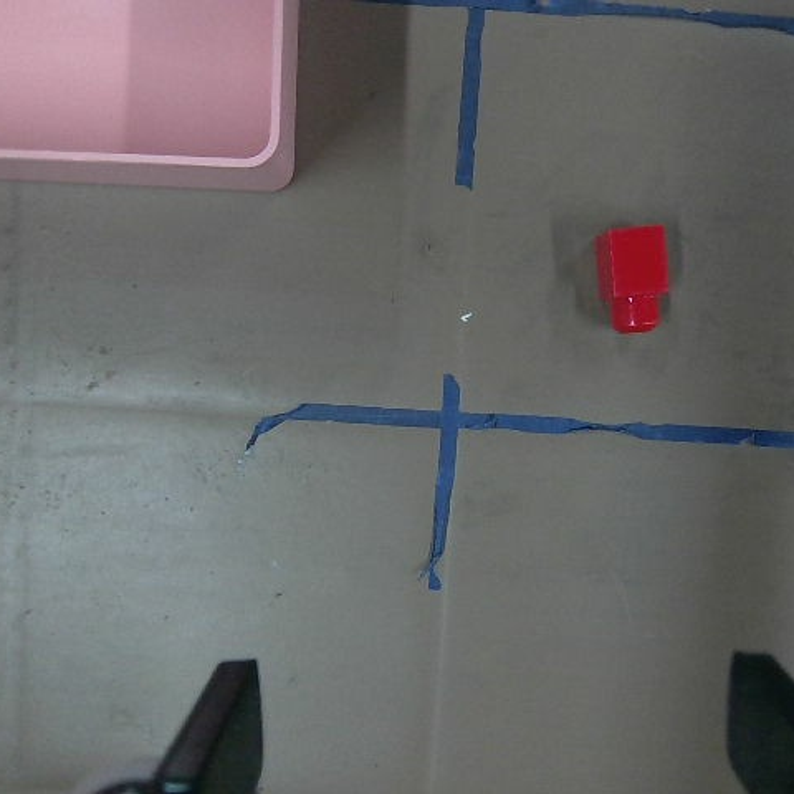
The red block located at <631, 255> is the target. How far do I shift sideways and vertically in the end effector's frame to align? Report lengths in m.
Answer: Right 0.094 meters, then up 0.105 meters
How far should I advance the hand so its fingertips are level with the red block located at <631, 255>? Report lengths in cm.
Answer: 26.9 centimeters
